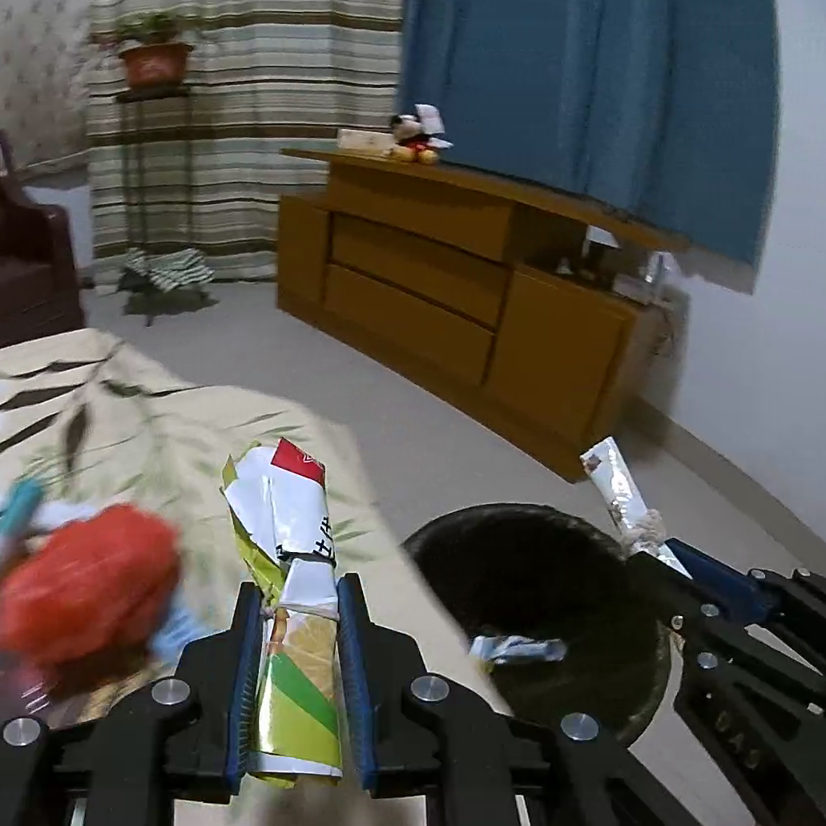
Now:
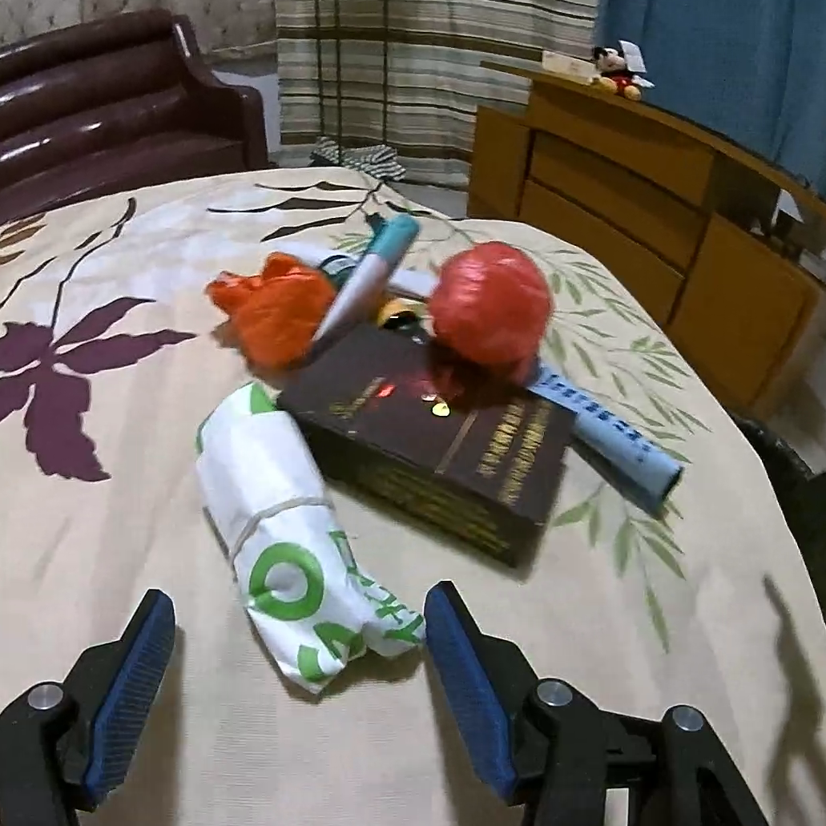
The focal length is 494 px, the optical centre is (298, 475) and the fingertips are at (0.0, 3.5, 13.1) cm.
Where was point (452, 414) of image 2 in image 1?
[50, 705]
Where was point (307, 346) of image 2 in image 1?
out of view
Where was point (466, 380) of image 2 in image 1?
[65, 667]
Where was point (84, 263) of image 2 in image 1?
out of view
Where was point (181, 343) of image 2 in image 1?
out of view
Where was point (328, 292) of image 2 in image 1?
out of view
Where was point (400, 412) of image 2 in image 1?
[4, 712]
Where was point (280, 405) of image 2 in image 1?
out of view
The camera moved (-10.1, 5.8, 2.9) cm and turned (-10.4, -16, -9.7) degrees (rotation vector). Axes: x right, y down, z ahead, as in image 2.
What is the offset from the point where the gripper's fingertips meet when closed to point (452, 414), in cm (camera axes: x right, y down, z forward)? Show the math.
In image 1: (50, 705)
Lens distortion: too large to triangulate
Depth by eye ≈ 14.4 cm
Right of the camera ≈ 4.7 cm
Down from the camera ≈ -1.9 cm
Offset = (right, down, depth) - fingertips = (4.7, -1.9, 14.4) - (0.0, 3.5, 13.1) = (4.7, -5.4, 1.3) cm
Would the fingertips close on that exact spot? no
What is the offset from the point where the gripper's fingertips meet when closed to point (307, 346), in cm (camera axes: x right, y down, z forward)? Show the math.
In image 1: out of view, so can't triangulate
Depth by eye ≈ 17.6 cm
Right of the camera = (x - centre x) × depth / focal length = (307 - 298) × 17.6 / 494 = 0.3 cm
Down from the camera = (y - centre y) × depth / focal length = (346 - 475) × 17.6 / 494 = -4.6 cm
Offset = (right, down, depth) - fingertips = (0.3, -4.6, 17.6) - (0.0, 3.5, 13.1) = (0.3, -8.1, 4.5) cm
Would the fingertips close on that exact spot? no
